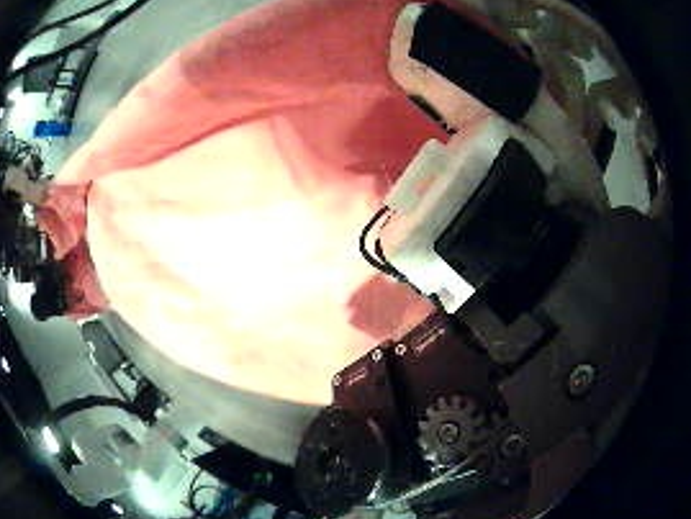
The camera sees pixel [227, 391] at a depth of 17 cm.
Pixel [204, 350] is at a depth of 15 cm.
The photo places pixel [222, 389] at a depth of 17 cm.
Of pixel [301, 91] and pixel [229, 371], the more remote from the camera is pixel [229, 371].
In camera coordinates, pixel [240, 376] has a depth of 15 cm.
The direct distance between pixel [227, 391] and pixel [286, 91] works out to 28 cm.
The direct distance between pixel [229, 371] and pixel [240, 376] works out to 1 cm.
